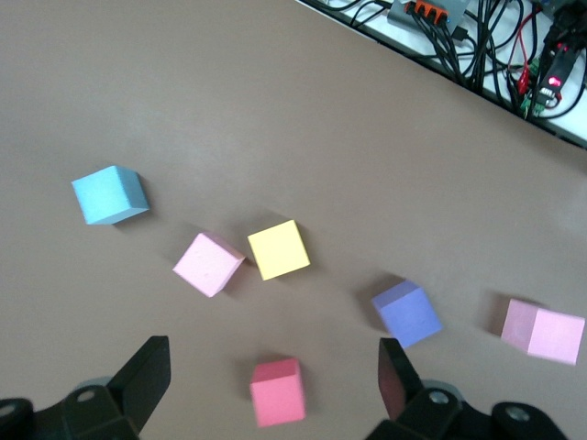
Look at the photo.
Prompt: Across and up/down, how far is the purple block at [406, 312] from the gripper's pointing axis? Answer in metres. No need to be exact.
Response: The gripper should go 0.15 metres right and 0.07 metres down.

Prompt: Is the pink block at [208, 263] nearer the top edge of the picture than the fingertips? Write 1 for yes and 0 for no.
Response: 1.

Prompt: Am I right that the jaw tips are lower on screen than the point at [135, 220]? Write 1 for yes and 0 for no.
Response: 1.

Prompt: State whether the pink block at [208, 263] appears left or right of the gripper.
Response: It's left for the pink block at [208, 263].

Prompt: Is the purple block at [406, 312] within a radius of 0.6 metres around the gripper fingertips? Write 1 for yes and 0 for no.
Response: 1

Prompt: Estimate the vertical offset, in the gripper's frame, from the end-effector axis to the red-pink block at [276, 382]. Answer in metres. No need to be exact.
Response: The gripper should go 0.17 metres down.

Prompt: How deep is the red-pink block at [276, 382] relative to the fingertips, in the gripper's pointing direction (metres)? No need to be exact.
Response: 0.28 metres ahead.

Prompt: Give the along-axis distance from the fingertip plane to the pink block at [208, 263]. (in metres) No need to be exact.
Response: Roughly 0.29 metres ahead of the tips.

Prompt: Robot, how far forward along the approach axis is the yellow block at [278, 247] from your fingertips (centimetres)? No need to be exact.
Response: I'd say 29 centimetres.

